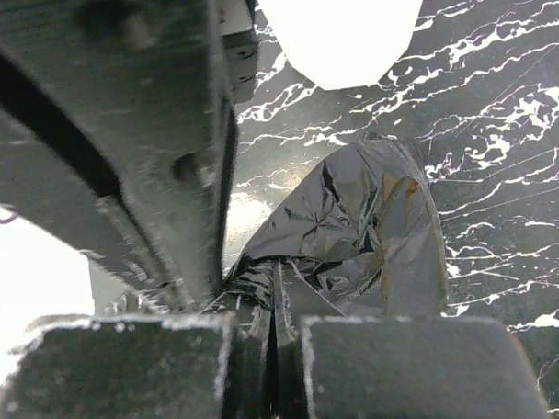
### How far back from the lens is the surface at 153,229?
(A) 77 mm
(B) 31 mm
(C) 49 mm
A

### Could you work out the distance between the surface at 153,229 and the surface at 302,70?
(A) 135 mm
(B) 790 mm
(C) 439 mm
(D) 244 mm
C

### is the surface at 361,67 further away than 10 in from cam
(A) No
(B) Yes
B

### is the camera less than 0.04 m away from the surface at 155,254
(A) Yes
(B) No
B

